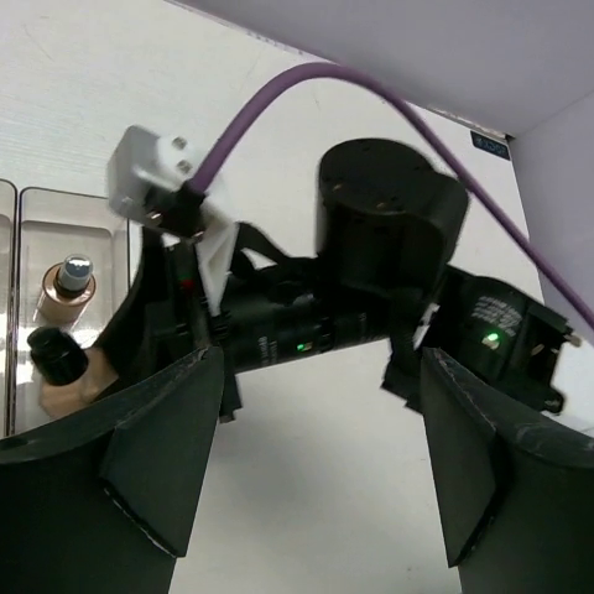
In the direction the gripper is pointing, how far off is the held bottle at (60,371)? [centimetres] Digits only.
5.0
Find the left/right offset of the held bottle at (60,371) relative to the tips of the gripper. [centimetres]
left 14.1
